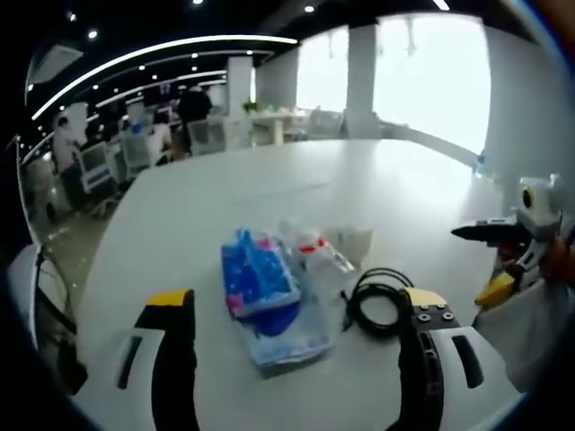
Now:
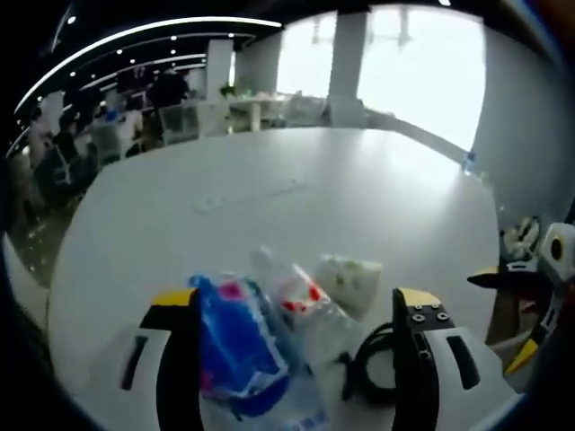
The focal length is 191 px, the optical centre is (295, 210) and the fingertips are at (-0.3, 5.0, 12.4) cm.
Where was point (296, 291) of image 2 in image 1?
[309, 241]
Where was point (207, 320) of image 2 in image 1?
[246, 257]
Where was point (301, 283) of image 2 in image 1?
[313, 237]
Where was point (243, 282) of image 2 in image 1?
[273, 239]
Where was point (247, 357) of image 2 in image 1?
[271, 284]
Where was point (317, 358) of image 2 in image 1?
[322, 293]
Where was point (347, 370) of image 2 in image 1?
[346, 307]
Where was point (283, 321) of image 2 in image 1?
[299, 265]
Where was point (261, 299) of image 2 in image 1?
[285, 252]
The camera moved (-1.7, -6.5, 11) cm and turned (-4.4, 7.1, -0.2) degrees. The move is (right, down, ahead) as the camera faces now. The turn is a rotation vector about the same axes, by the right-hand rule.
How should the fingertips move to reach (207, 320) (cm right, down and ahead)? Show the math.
Match in image 1: (246, 257)
Lens distortion: too large to triangulate
Depth by eye ~ 15.5 cm
Right of the camera ~ -8.9 cm
Down from the camera ~ 11.1 cm
From the fingertips = (right, down, depth) - fingertips = (-8.9, 11.1, 15.5) - (-0.3, 5.0, 12.4) = (-8.6, 6.1, 3.1) cm
Is that point where the fingertips would close? no
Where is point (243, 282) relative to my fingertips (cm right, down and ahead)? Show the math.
Match in image 1: (273, 239)
Lens distortion: too large to triangulate
Depth by eye ~ 22.0 cm
Right of the camera ~ -6.4 cm
Down from the camera ~ 9.0 cm
From the fingertips = (right, down, depth) - fingertips = (-6.4, 9.0, 22.0) - (-0.3, 5.0, 12.4) = (-6.1, 4.0, 9.6) cm
Is that point where the fingertips would close? no
